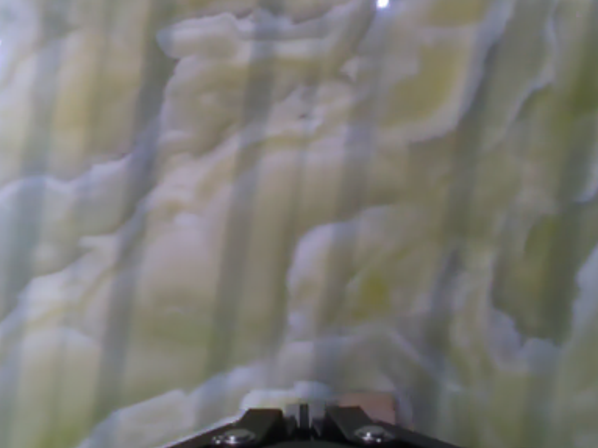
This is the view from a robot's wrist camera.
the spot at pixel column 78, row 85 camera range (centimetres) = 26.6
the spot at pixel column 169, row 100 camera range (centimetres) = 26.4
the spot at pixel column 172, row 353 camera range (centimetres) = 26.8
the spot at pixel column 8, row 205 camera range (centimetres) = 27.0
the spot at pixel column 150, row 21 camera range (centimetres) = 26.3
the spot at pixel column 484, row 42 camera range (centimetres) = 25.5
